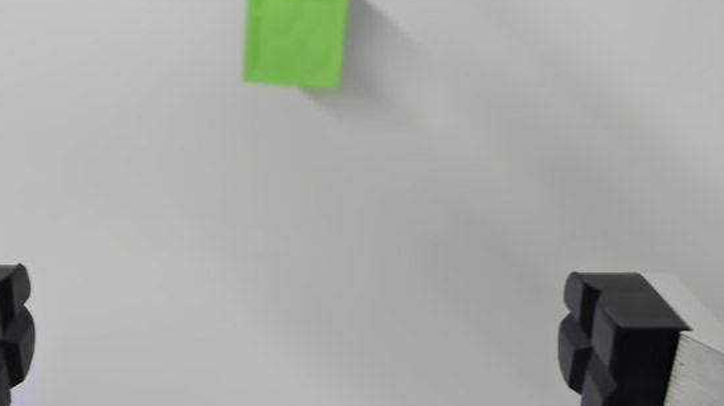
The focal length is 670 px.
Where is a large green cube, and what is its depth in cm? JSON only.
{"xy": [295, 12], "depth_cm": 35.6}
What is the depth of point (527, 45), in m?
0.469
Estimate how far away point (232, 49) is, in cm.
46.6
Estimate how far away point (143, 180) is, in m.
0.491
